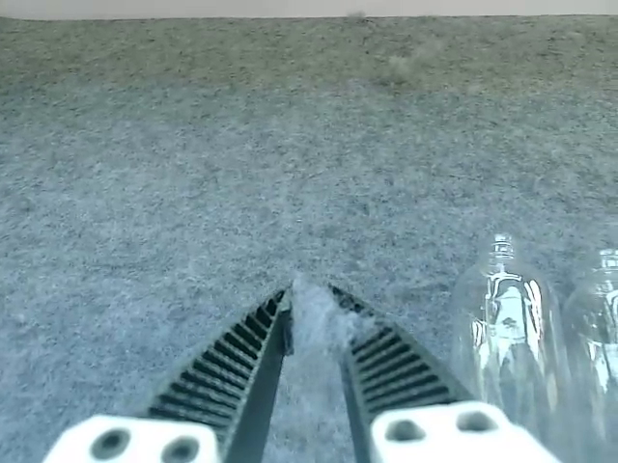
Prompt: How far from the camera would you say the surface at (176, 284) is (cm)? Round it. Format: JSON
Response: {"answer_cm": 22}

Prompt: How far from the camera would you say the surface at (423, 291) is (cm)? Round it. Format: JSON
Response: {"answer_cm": 21}

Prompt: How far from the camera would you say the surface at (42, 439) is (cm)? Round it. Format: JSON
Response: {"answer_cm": 18}

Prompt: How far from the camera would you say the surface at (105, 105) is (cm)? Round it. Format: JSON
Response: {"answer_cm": 33}

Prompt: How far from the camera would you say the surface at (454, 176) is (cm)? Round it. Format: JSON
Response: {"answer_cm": 26}

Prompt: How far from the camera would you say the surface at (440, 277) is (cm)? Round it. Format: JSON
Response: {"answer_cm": 21}

